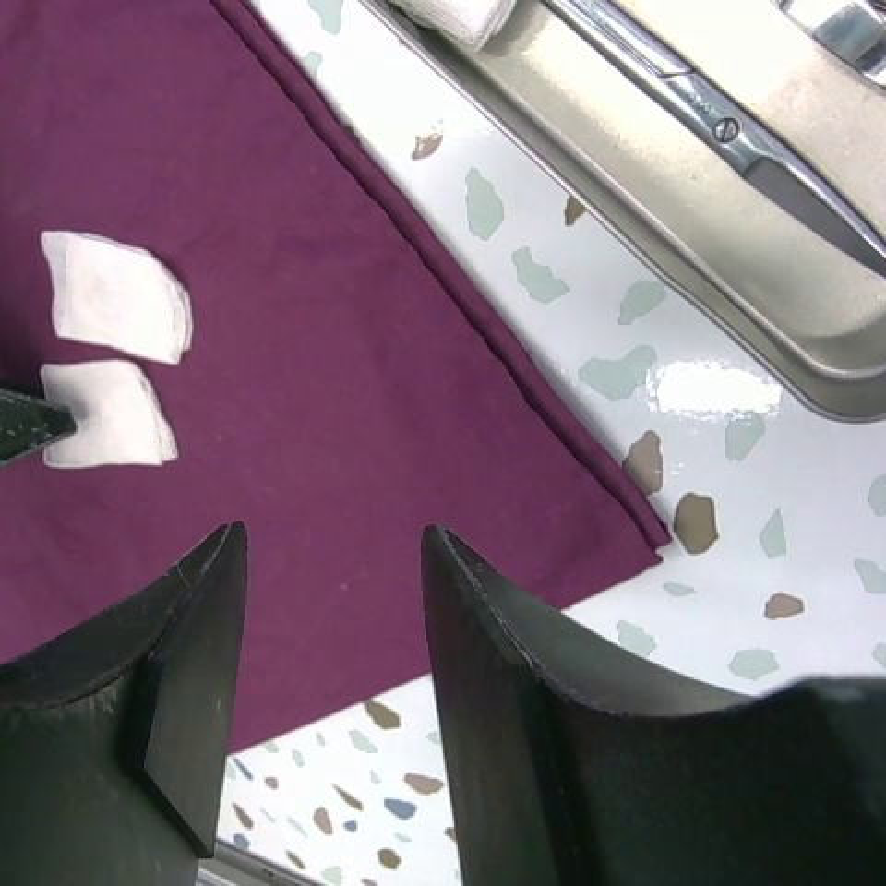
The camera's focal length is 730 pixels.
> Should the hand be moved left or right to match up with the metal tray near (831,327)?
right
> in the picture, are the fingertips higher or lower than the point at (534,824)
higher
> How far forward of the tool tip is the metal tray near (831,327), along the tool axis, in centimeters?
5.6 centimeters
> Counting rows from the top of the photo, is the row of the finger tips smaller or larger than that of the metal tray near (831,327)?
larger
